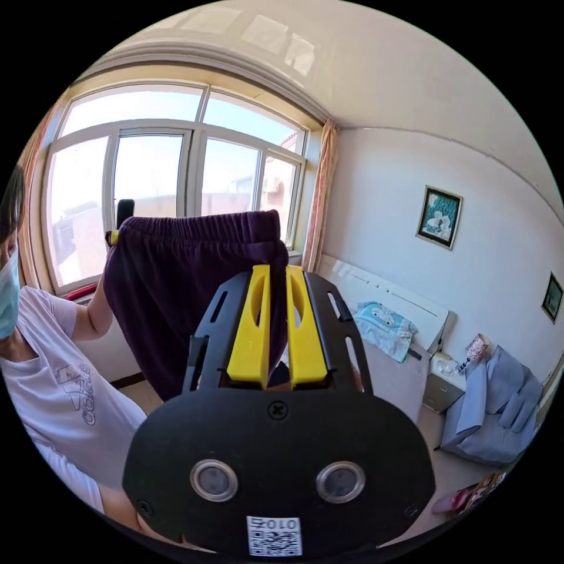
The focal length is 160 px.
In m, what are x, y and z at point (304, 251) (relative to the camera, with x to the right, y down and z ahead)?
(0.320, -0.520, 2.339)

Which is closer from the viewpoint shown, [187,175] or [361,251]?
[187,175]

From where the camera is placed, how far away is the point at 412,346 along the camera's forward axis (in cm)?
152.1

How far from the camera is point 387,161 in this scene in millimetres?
1496

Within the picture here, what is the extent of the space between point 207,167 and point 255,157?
589 mm

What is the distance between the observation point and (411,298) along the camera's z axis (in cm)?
165.4

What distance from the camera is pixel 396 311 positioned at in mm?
1789

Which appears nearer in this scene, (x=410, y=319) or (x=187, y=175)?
(x=187, y=175)

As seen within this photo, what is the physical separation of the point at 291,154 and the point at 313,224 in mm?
1033

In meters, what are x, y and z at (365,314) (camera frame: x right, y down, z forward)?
(0.989, 0.327, 1.797)

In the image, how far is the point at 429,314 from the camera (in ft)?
4.850

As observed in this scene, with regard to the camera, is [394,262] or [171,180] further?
[394,262]

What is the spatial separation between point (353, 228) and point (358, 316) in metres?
1.205

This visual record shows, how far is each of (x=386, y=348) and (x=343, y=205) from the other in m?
1.933

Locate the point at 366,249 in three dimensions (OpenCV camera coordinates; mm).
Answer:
(1148, -504, 2036)

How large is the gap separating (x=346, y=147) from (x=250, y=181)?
1542mm

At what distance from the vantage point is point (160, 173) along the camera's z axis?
3.222 feet

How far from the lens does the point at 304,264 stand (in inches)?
92.02

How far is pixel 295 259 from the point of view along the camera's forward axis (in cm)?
235.3

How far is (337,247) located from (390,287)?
0.960 m

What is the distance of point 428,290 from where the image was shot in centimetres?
150.9
